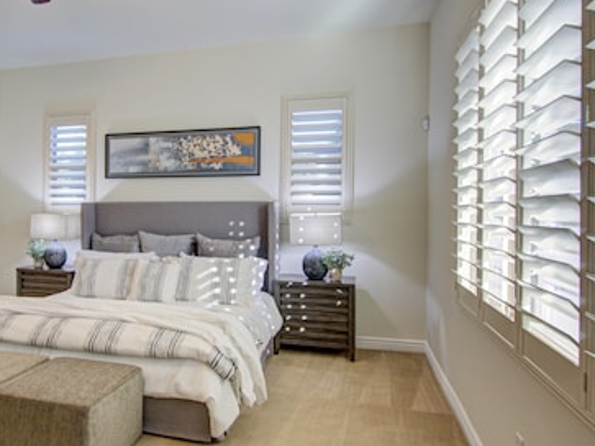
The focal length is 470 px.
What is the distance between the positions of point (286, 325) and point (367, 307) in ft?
2.74

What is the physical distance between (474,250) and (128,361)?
2.03 meters

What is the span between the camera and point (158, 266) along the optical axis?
12.2ft

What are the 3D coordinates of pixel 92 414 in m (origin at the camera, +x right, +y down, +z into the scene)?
(-0.95, 0.88, 2.08)

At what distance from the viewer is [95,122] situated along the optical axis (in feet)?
15.9

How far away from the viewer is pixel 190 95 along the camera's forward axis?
4737 mm

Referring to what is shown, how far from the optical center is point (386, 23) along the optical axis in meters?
4.41

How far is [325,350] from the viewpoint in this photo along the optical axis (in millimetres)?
4449

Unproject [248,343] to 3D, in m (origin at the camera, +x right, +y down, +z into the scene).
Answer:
(-0.33, 0.74, 2.95)

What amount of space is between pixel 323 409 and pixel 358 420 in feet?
0.79

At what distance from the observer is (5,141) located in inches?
197

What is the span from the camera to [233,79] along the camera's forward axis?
185 inches

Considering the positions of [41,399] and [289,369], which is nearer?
[41,399]

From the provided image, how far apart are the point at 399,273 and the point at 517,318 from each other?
2.54 meters

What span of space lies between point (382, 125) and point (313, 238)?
1286 millimetres

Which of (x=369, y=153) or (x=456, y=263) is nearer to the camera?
(x=456, y=263)

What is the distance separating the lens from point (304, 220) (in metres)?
4.22

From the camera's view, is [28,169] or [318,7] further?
[28,169]

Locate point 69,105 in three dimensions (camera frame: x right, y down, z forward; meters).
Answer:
(-2.60, -1.34, 4.91)

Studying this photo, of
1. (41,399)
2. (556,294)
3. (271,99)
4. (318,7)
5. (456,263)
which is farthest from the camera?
(271,99)

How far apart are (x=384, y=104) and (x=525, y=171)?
9.28ft

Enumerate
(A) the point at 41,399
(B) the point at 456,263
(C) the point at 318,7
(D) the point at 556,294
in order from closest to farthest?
(D) the point at 556,294
(A) the point at 41,399
(B) the point at 456,263
(C) the point at 318,7

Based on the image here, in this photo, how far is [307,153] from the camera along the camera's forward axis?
15.2 ft
